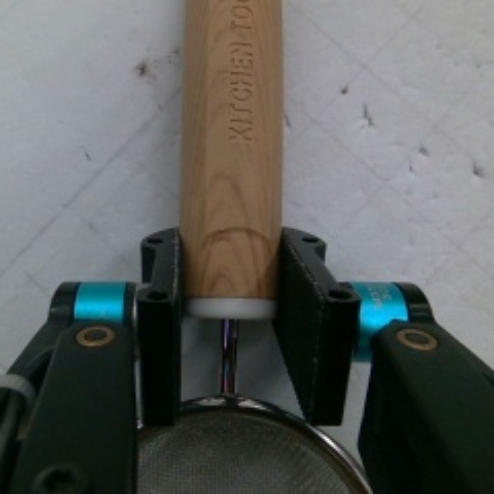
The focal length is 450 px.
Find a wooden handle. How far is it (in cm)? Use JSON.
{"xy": [231, 77], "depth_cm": 8.6}
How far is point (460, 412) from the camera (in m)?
0.053
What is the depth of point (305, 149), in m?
0.115
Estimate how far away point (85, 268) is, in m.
0.113
